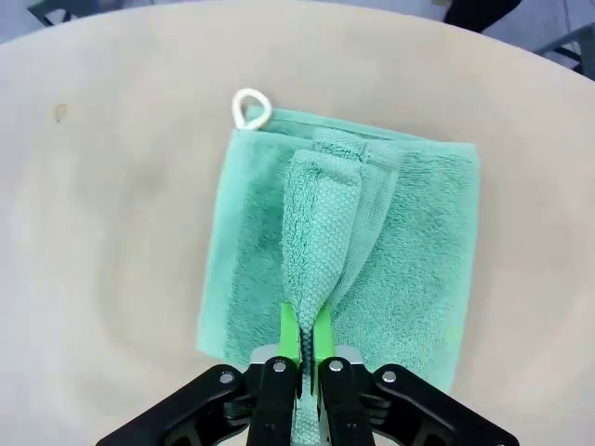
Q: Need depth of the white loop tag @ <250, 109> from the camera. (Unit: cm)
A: 22.5 centimeters.
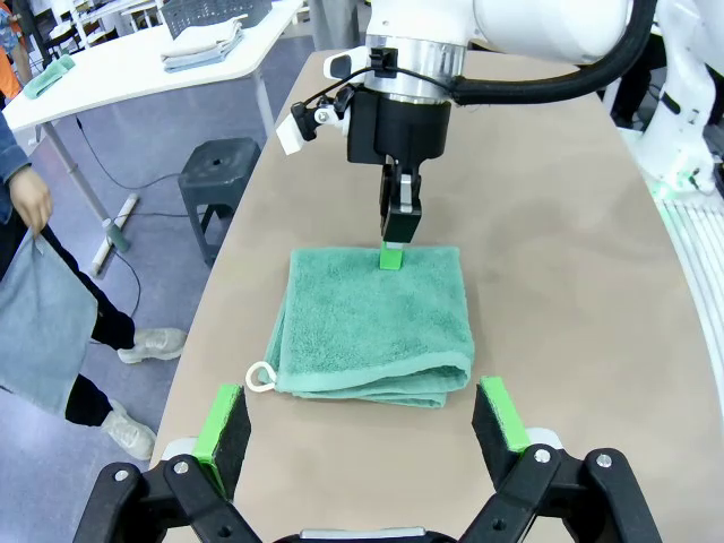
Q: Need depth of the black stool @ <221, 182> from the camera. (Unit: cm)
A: 129.1 centimeters.
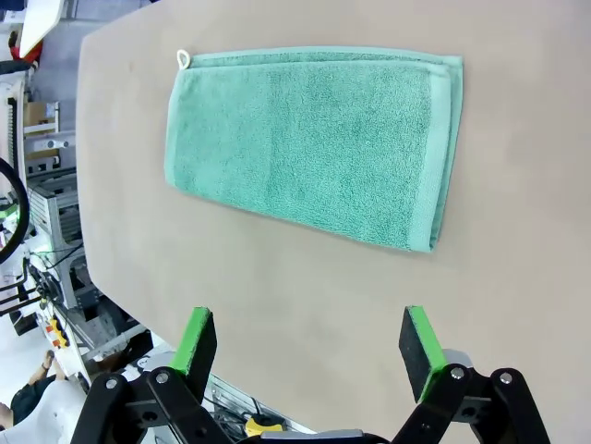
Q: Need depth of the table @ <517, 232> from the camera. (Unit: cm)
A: 24.3 centimeters.
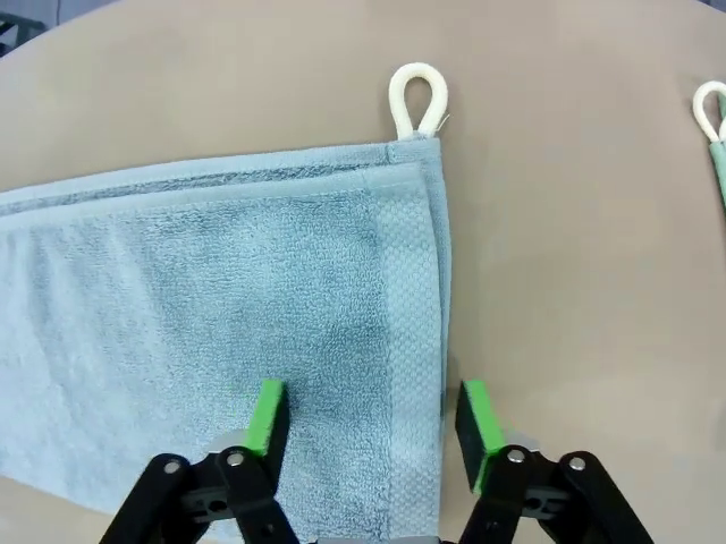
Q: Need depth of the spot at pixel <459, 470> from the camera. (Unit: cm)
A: 16.5 centimeters.
